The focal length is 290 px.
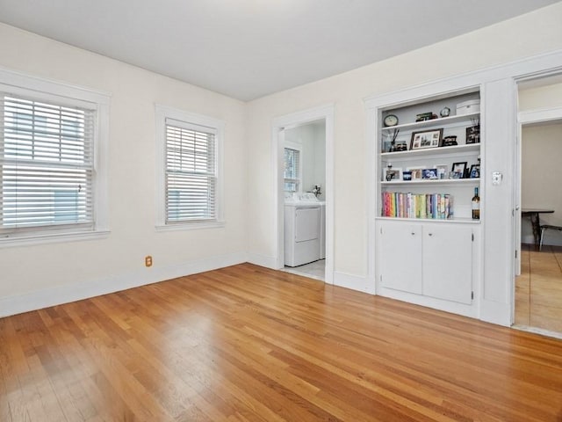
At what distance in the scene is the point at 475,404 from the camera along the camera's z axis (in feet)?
4.99

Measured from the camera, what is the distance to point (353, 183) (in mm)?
3465

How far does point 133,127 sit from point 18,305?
2.15 meters

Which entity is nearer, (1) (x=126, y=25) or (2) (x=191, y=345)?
(2) (x=191, y=345)

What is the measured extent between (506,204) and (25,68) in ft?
14.9

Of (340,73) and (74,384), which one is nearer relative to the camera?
(74,384)

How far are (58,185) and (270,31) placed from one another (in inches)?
103

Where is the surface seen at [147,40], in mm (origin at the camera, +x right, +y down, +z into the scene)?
(-1332, -1691, 2867)

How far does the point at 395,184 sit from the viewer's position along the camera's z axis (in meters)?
3.35

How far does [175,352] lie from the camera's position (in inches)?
80.0

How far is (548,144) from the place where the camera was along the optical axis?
6.45 metres

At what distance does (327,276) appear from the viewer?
12.2 feet

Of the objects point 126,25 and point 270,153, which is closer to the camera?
point 126,25

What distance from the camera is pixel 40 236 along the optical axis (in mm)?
2816

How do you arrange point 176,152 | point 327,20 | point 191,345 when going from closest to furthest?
point 191,345 → point 327,20 → point 176,152

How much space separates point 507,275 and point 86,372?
10.7ft

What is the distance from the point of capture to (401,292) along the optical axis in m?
3.11

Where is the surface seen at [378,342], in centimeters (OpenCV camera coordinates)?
(74, 100, 219)

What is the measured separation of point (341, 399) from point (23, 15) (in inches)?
150

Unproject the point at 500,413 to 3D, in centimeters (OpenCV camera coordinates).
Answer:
(111, 102, 146)

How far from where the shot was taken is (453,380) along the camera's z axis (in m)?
1.73

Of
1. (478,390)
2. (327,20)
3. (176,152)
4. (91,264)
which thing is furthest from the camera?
(176,152)

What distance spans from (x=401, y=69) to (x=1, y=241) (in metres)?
4.26
